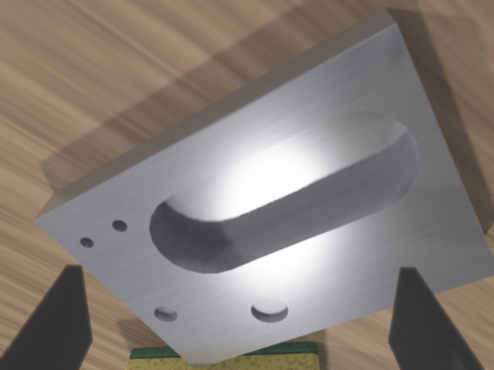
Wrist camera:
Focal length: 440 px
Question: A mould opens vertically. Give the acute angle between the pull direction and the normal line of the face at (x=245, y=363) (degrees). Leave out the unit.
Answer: 90

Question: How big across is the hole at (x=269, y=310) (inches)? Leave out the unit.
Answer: 0.7

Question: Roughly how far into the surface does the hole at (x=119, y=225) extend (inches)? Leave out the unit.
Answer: 0.2

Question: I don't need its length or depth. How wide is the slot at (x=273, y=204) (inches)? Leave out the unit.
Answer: 1.7

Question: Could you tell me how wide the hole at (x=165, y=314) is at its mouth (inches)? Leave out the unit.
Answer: 0.4

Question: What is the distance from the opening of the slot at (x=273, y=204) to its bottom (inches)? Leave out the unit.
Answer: 0.7

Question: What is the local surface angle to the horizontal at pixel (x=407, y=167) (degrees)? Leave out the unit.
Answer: 90

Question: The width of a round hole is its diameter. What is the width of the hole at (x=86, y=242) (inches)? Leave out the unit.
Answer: 0.2

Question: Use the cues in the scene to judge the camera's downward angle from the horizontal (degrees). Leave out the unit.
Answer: 55

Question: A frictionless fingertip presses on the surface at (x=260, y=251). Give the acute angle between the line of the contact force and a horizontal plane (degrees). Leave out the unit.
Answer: 0

